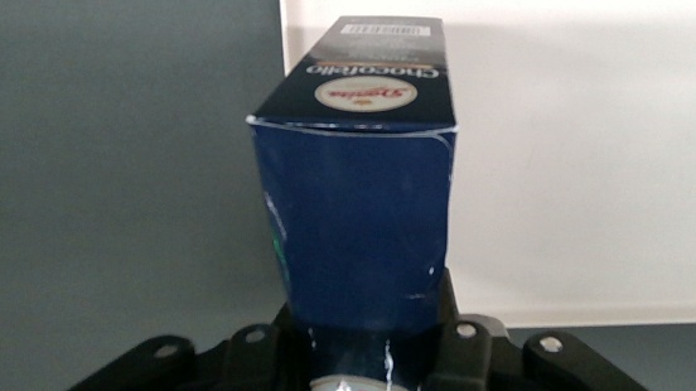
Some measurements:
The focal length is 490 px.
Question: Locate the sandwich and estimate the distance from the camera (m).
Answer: I can't see the sandwich here.

